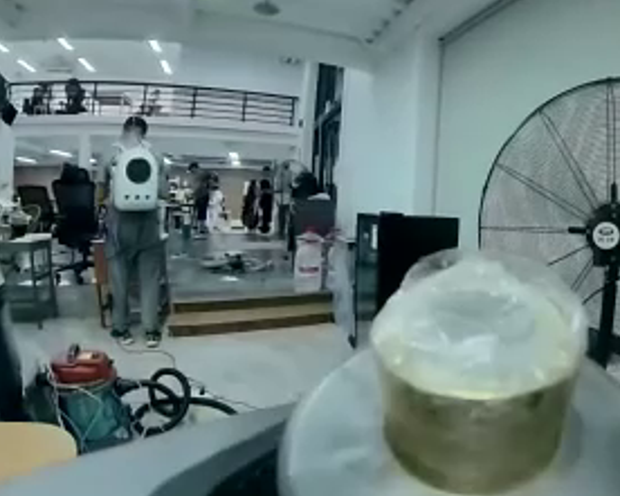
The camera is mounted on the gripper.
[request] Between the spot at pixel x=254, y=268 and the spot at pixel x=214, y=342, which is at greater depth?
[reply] The spot at pixel x=254, y=268
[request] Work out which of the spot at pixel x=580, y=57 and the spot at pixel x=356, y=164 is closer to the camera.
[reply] The spot at pixel x=580, y=57
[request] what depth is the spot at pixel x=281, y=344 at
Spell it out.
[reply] Two hundred eighty-seven centimetres
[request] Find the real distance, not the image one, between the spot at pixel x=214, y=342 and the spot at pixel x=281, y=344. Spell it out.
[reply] Fifty-seven centimetres
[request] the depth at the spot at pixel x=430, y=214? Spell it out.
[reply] Two hundred seventy-six centimetres
